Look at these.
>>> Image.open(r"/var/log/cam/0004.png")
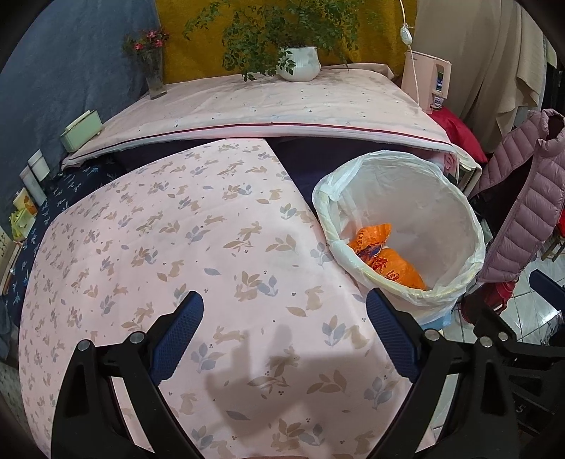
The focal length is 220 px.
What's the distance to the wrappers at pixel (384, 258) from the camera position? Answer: 359 mm.
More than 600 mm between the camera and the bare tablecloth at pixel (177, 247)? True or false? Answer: False.
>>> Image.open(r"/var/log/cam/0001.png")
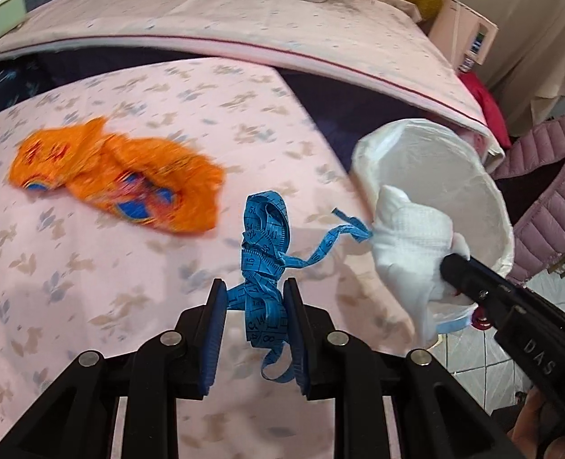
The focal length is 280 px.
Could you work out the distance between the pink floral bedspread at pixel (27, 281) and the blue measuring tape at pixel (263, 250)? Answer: 219 mm.
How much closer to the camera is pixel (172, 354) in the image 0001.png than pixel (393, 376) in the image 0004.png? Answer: 73 mm.
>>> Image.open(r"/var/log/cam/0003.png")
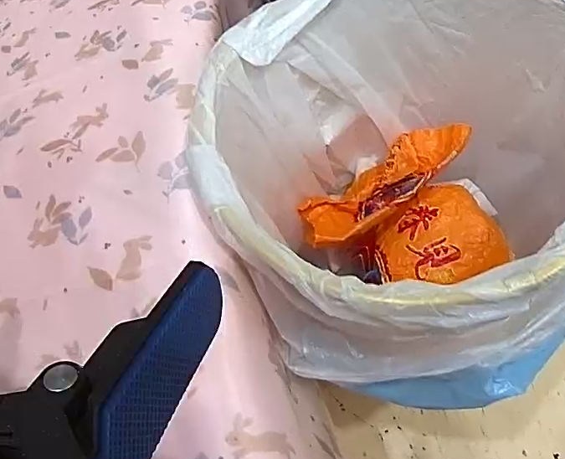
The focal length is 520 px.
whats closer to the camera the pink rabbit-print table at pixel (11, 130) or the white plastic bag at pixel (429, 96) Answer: The pink rabbit-print table.
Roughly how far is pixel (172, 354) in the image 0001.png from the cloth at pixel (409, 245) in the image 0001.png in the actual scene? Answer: 146 mm.
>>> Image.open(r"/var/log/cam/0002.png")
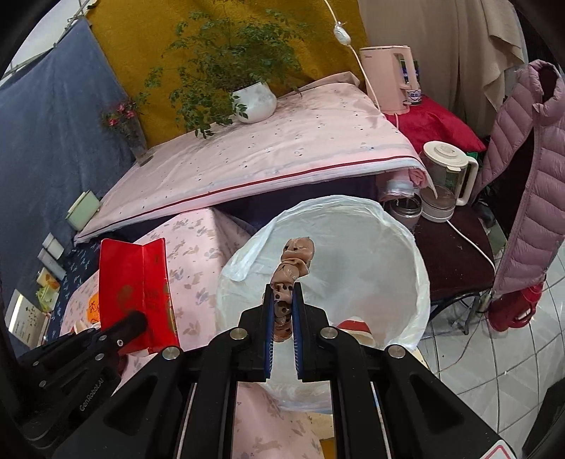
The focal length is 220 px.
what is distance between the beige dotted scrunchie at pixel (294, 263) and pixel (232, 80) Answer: 812 mm.
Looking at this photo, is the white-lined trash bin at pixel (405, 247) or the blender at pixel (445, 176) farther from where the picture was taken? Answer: The blender.
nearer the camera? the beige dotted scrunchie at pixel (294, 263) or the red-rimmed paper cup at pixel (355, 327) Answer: The beige dotted scrunchie.
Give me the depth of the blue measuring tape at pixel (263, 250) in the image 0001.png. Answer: 130 mm.
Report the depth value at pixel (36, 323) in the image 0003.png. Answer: 248 mm.
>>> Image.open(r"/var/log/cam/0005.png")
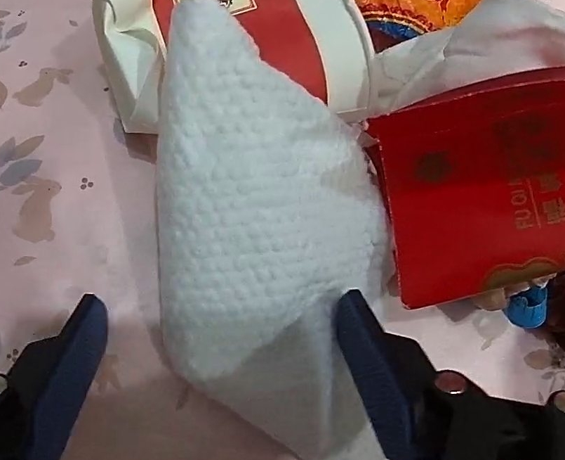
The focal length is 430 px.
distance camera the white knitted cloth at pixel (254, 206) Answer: 108 mm.
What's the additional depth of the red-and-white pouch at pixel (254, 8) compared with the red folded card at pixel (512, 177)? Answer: 29 mm.
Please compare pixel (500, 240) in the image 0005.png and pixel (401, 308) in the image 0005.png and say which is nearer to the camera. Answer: Pixel (500, 240) in the image 0005.png.
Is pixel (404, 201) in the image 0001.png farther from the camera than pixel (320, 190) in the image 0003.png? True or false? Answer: False.
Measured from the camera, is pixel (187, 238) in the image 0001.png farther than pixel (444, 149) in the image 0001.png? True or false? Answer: False.
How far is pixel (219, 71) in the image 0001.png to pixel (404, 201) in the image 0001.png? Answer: 333 mm.
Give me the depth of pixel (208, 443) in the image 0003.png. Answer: 199 mm.
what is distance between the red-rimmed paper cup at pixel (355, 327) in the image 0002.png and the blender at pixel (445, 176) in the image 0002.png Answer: 452 mm.
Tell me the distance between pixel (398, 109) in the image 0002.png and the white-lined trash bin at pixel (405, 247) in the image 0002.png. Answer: 589 mm.
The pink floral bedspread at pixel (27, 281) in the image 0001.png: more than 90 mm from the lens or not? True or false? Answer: True.
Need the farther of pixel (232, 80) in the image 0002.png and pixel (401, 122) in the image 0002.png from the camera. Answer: Pixel (232, 80) in the image 0002.png.
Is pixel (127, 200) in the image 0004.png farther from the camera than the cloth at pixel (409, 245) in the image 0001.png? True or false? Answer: True.
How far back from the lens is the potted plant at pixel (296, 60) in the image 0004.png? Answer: 577 mm.
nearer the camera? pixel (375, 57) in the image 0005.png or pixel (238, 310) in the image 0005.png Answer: Pixel (238, 310) in the image 0005.png.
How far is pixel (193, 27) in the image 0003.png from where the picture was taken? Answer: 350 mm.
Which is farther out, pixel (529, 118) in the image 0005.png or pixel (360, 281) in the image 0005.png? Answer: Pixel (360, 281) in the image 0005.png.
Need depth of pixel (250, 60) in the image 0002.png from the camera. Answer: 491 mm.
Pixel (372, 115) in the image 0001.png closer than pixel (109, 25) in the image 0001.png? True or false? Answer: False.
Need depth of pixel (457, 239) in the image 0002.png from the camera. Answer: 489 mm.
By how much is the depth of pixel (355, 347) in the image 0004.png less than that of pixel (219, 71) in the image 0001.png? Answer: 188 mm.
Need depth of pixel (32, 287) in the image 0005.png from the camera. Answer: 116 mm.
